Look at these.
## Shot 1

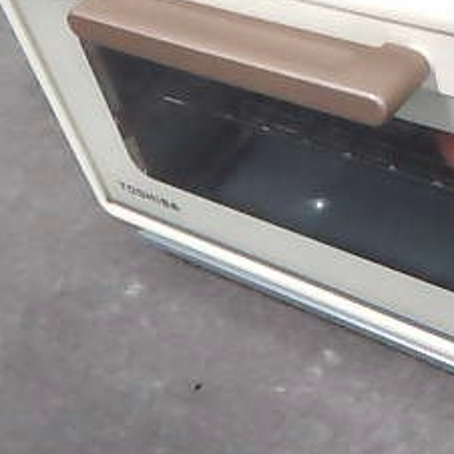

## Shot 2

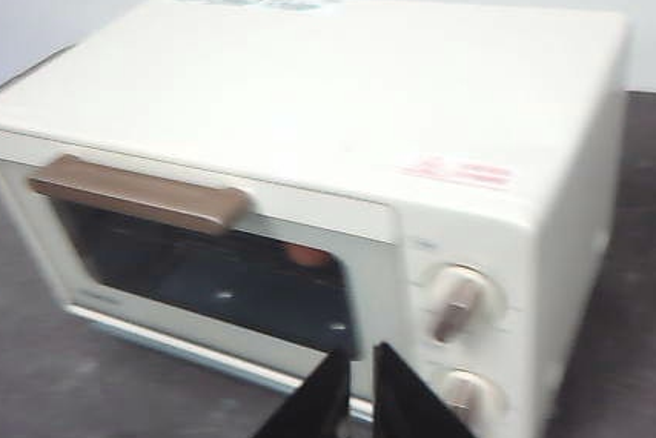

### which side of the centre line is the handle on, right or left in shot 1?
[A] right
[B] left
[A]

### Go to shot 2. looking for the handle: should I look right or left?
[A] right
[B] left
[B]

